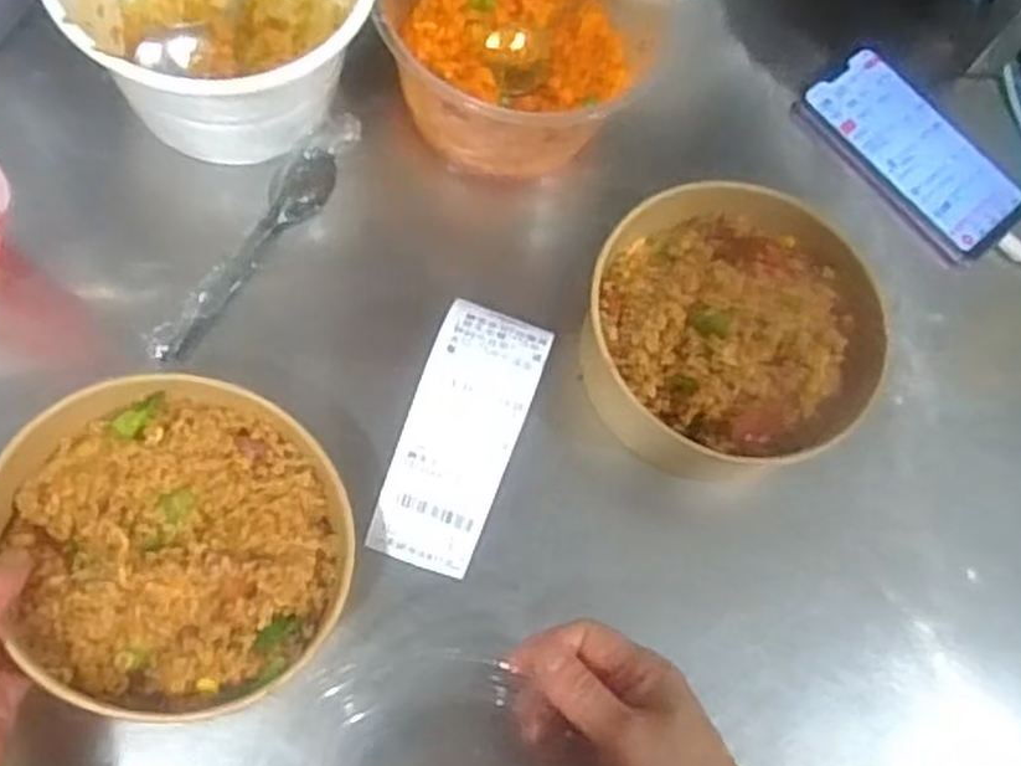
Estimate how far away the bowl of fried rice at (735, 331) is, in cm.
52.3
